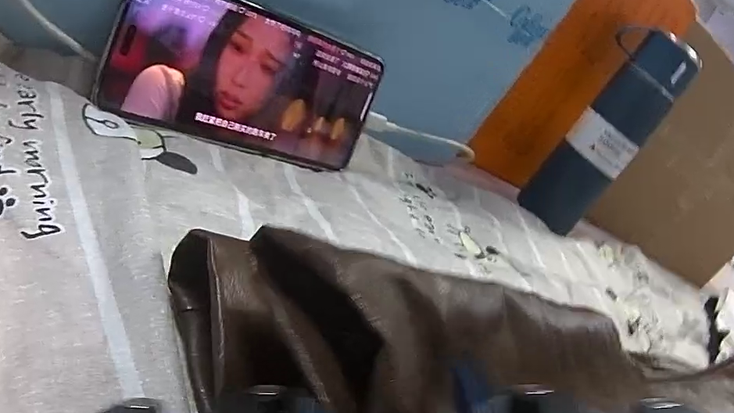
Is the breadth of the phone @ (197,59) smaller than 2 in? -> No.
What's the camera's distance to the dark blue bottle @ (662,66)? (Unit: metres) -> 0.497 m.
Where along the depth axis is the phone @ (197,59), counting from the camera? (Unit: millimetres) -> 257 mm.
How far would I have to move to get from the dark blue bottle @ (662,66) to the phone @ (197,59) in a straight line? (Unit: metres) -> 0.422 m.
